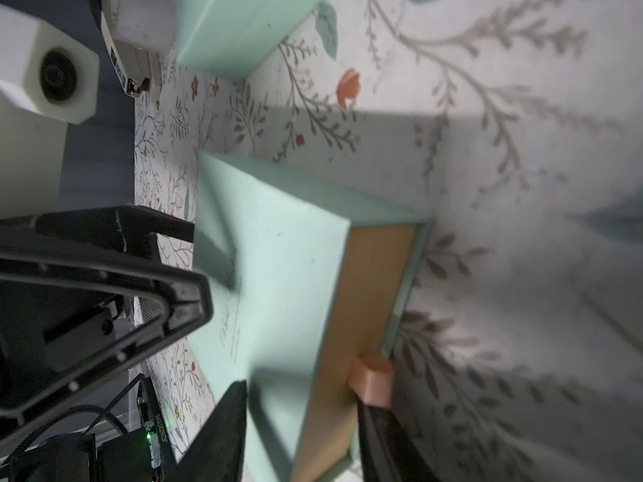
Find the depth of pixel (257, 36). The depth is 12.4 centimeters.
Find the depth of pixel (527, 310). The depth is 6.7 centimeters.
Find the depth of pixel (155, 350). The depth is 9.3 centimeters.
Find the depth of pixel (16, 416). The depth is 7.7 centimeters.
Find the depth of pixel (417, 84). The depth is 8.3 centimeters.
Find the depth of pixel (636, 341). The depth is 5.6 centimeters.
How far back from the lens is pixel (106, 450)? Roughly 33.5 centimeters from the viewpoint.
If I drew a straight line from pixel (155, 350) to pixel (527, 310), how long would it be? Approximately 10.8 centimeters.
